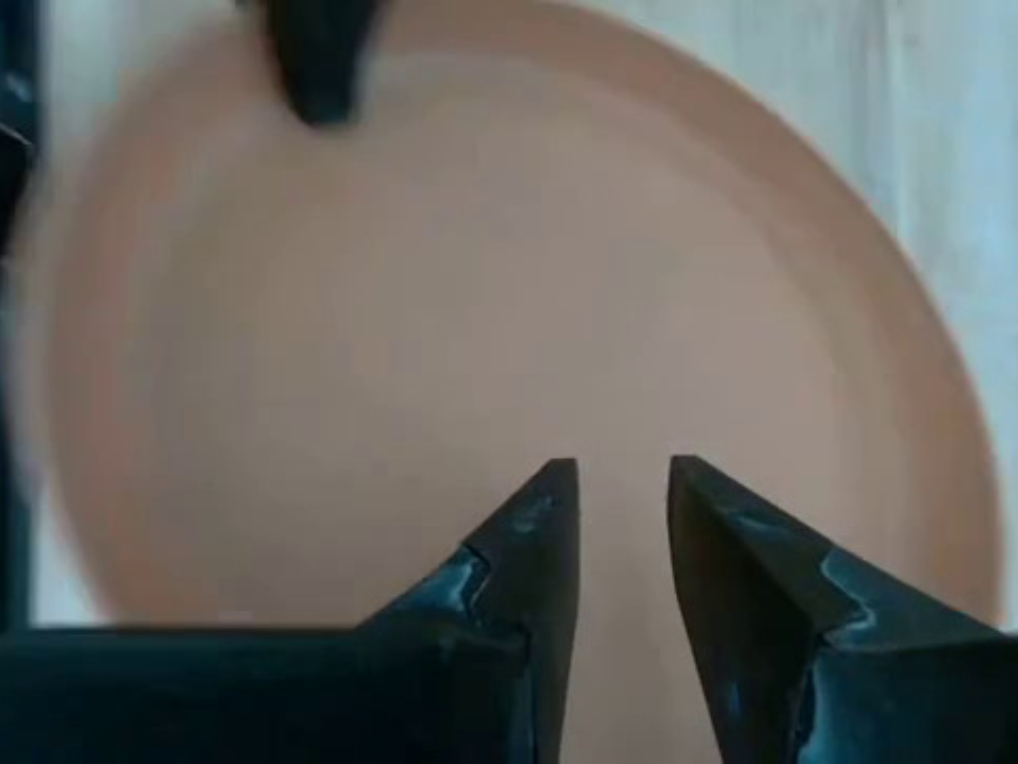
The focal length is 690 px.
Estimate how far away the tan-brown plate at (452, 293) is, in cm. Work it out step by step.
Real size: about 34.4 cm
Opposite edges: (15, 380), (966, 380)
Size in the image = 966 - 15 = 951 px
Depth = focal length * real size / size in the image = 690 * 34.4 / 951 = 25.0 cm
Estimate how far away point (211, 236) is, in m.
0.236
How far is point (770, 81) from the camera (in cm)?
26.7
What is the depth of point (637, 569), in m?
0.249
